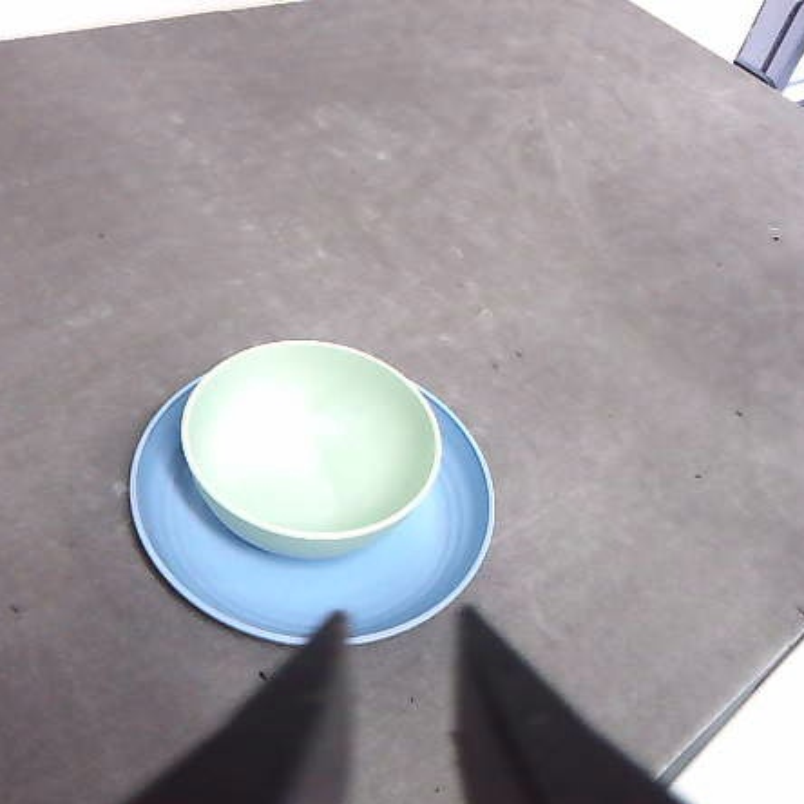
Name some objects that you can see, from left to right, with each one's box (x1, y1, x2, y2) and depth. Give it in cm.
- blue plate: [130, 380, 494, 645], 44.2 cm
- light green bowl: [181, 340, 442, 558], 48.6 cm

